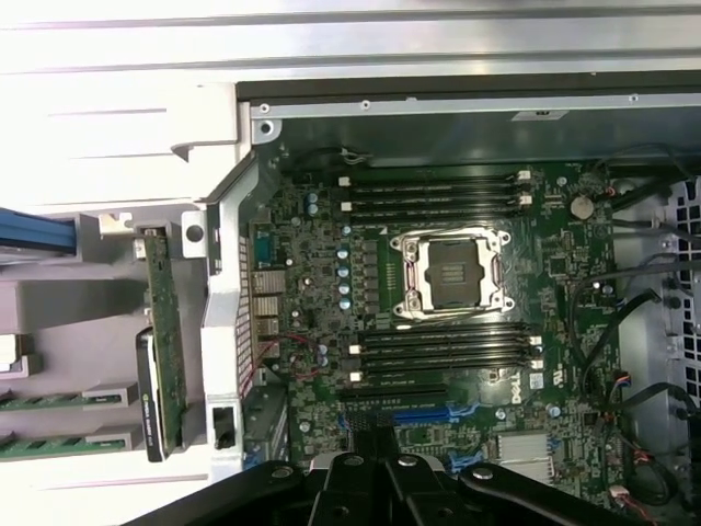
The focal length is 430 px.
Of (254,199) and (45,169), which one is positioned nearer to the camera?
(254,199)

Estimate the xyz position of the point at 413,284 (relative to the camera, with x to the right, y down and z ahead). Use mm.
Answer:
(52, 13, 355)

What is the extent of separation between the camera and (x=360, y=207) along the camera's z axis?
35.7 cm

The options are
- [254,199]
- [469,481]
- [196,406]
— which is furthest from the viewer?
[196,406]

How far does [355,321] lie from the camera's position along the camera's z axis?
35.9 cm

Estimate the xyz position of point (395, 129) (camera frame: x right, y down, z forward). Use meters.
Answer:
(0.026, -0.079, 0.246)

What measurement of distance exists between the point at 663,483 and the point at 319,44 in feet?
1.564

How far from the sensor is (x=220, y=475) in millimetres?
206

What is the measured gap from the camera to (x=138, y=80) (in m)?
0.377

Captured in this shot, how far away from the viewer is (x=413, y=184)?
360mm

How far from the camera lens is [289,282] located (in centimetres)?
35.7

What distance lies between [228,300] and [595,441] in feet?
1.095

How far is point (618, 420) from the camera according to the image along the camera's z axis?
1.193 ft

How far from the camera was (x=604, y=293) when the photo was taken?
364mm

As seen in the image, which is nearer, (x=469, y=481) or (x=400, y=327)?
(x=469, y=481)

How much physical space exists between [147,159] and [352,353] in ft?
0.802

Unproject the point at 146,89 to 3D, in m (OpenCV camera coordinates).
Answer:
(-0.179, -0.158, 0.377)

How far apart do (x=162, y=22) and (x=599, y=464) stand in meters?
0.542

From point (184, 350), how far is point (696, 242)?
43.5 centimetres

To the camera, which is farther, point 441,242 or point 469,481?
point 441,242

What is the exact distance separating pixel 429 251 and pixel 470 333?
7.7 cm

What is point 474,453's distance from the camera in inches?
14.21

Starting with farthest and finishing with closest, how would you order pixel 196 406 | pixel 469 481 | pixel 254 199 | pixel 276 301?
pixel 196 406 > pixel 276 301 > pixel 254 199 > pixel 469 481
